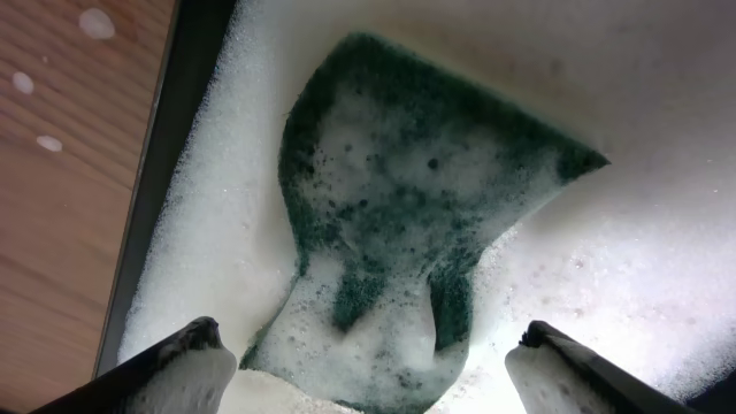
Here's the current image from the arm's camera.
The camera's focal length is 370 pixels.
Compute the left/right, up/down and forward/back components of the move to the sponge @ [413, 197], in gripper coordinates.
Shift 1.3 cm to the right, 2.8 cm up and 2.7 cm forward.
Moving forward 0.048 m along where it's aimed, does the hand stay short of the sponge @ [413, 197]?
no
